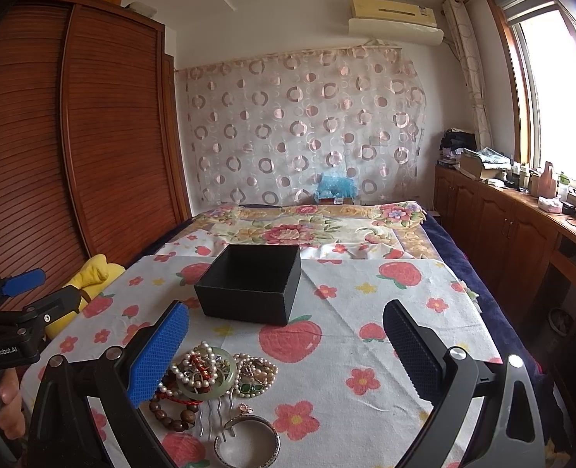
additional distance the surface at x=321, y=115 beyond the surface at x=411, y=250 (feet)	3.1
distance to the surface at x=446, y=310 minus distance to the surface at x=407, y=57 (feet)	-4.1
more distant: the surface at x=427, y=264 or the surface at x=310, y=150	surface at x=310, y=150
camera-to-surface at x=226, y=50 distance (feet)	5.8
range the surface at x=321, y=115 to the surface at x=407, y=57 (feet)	3.4
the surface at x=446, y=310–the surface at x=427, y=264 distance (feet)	0.4
